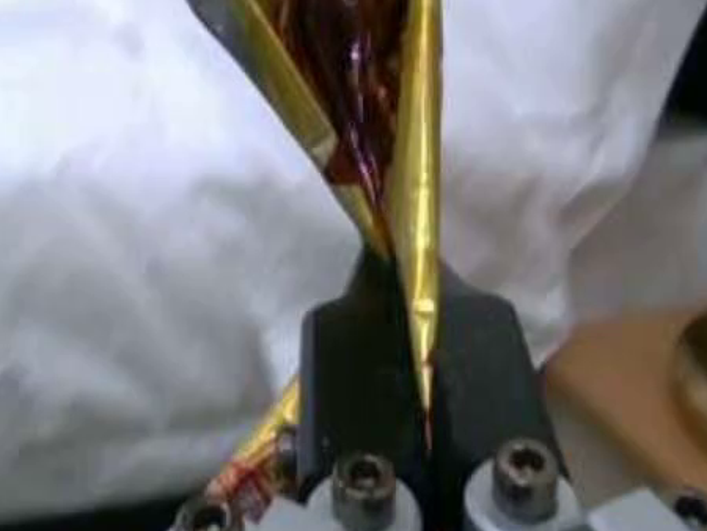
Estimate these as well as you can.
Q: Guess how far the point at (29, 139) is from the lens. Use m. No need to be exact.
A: 0.58 m
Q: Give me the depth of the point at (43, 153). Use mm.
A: 570 mm
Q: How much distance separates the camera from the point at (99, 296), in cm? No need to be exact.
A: 56 cm
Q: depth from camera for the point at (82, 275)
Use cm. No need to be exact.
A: 56 cm
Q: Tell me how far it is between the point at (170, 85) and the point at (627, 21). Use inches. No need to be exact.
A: 18 in
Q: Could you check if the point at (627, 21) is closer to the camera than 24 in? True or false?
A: False
